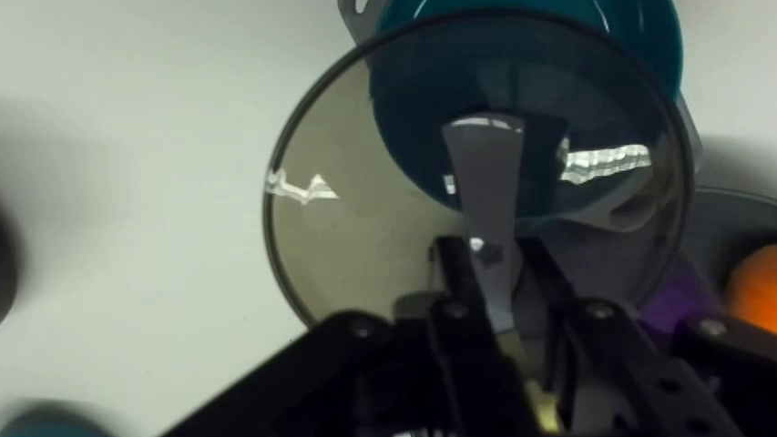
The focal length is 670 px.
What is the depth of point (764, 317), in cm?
30.4
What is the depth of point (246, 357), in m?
0.404
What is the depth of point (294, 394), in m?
0.102
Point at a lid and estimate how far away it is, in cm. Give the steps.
Location: (487, 126)
Edges: (268, 173), (688, 150)
Span in the image = sqrt((688 - 268)^2 + (173 - 150)^2) = 421 px
Real span ≈ 11.2 cm
Depth = focal length * real span / span in the image = 670 * 11.2 / 421 = 17.8 cm
